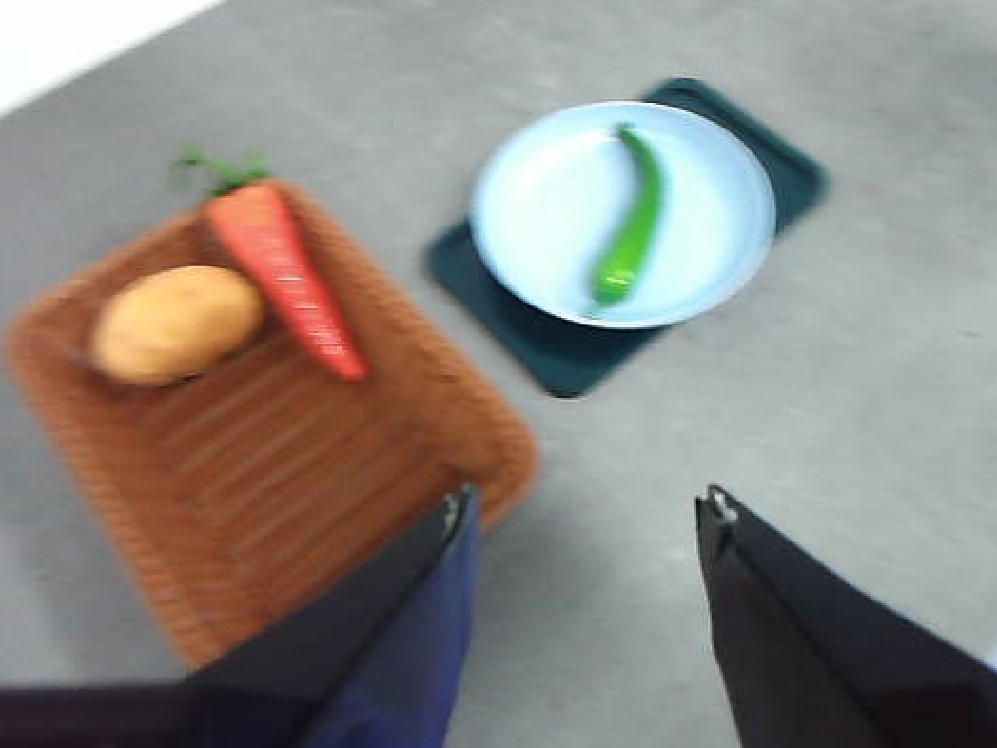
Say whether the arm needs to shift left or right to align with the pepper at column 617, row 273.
right
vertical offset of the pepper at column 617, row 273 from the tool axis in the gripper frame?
down: 8.6 cm
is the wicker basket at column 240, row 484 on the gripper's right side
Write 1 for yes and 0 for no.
0
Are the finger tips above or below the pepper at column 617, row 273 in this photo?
below
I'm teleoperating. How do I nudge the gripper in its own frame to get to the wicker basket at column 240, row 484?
left: 20.5 cm, down: 18.5 cm, forward: 33.2 cm
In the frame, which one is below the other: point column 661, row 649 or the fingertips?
point column 661, row 649
